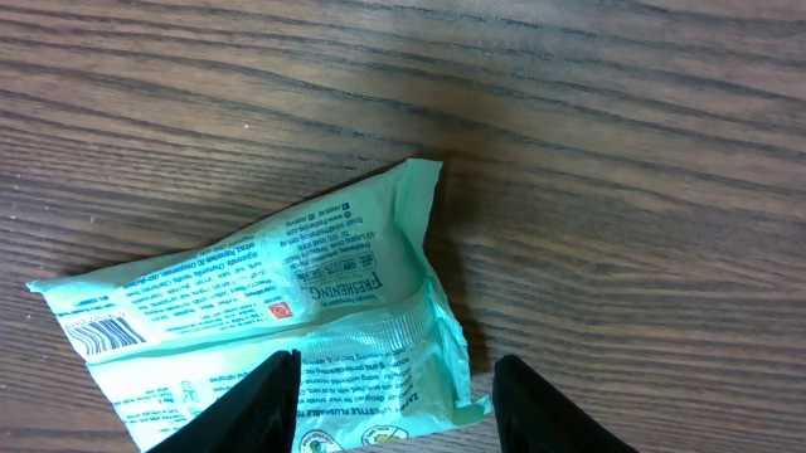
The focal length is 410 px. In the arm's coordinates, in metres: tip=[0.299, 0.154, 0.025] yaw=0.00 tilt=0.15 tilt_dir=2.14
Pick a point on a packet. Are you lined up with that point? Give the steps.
Packet: pixel (317, 285)
Going straight down, the gripper lands at: (403, 337)
Offset right in the picture ~ -0.024 m
Offset up in the picture ~ 0.012 m
Picture right, in the arm's axes = (cos(yaw), sin(yaw)) = (cos(0.00), sin(0.00)) = (1.000, 0.000)
Picture up, in the arm's axes = (-sin(yaw), cos(yaw)) = (0.000, 1.000)
Move = offset right * picture right + offset up * picture up = -0.024 * (1.000, 0.000) + 0.012 * (0.000, 1.000) = (-0.024, 0.012) m
Target = tip + move = (0.299, 0.154) + (-0.024, 0.012) = (0.275, 0.166) m
Distance to move = sqrt((-0.024)**2 + 0.012**2) = 0.027 m
Lined up (within 0.02 m)? 0.027 >= 0.02, so no
